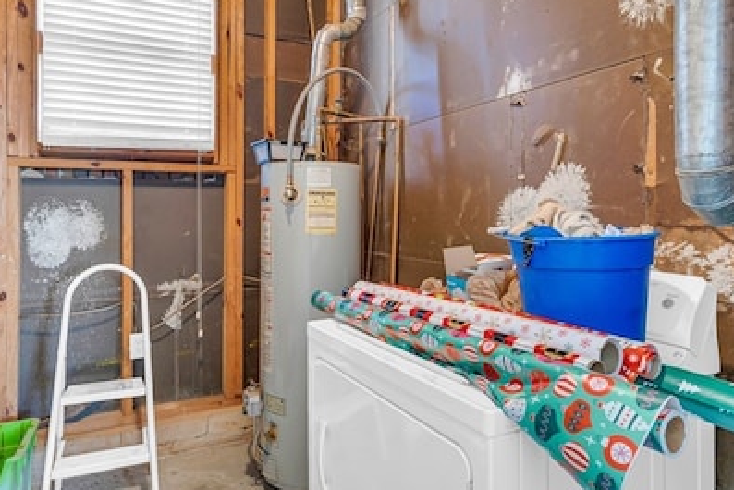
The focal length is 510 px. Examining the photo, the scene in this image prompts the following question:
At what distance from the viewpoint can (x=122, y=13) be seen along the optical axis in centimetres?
217

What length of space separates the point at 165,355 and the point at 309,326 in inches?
57.0

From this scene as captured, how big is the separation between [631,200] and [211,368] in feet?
6.63

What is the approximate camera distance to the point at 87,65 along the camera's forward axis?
83.4 inches

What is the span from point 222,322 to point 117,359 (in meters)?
0.50

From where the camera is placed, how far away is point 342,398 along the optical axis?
3.74ft

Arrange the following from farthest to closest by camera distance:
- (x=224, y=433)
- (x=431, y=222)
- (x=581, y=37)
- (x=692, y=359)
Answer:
1. (x=224, y=433)
2. (x=431, y=222)
3. (x=581, y=37)
4. (x=692, y=359)

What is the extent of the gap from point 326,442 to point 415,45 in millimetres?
1563

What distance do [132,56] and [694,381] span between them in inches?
91.8

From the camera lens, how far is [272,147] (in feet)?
6.43

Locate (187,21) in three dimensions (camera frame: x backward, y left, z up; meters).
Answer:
(-2.31, 0.86, 1.07)

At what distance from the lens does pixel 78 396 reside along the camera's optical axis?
178 centimetres

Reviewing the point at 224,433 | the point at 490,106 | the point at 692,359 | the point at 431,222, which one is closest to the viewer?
the point at 692,359

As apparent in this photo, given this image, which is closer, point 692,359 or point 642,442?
point 642,442

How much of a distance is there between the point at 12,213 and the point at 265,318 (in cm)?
114

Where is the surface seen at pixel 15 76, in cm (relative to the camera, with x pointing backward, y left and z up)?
(-199, 147, 70)

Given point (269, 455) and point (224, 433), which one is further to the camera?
point (224, 433)

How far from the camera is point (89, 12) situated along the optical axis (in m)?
2.10

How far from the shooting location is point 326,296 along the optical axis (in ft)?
5.05

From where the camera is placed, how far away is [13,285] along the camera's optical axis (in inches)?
80.9

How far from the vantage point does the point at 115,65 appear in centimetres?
217

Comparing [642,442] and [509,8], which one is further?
[509,8]

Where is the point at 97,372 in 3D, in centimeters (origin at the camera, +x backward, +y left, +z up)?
(-230, 123, -57)
